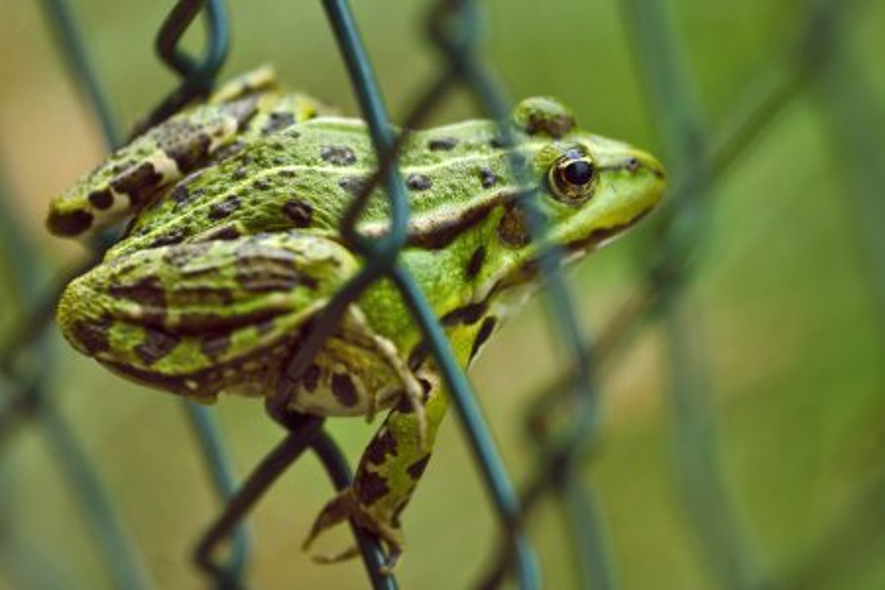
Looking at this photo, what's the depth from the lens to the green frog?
around 14 cm
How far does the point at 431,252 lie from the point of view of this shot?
around 15 cm
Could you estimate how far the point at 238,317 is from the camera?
around 14 cm
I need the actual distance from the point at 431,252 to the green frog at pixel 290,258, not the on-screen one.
around 2 cm
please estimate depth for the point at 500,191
around 16 cm
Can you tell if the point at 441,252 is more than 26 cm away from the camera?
no
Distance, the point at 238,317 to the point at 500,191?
around 4 cm
